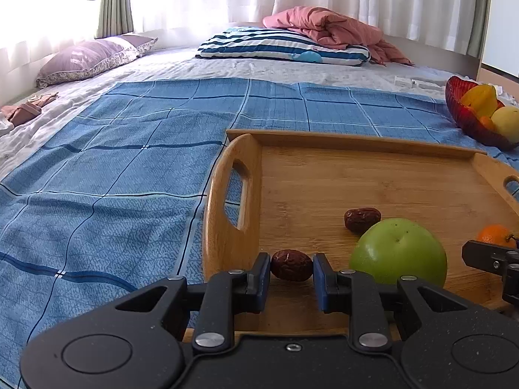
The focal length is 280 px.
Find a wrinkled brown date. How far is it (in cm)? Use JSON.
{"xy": [293, 265], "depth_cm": 15.4}
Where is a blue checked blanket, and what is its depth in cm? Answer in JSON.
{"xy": [100, 215], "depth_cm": 20.8}
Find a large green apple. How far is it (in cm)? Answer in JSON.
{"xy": [397, 247], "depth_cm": 13.2}
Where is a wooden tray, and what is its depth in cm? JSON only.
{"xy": [301, 180], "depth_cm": 27.2}
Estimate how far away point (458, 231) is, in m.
0.223
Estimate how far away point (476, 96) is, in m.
0.480
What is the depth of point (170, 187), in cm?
25.0
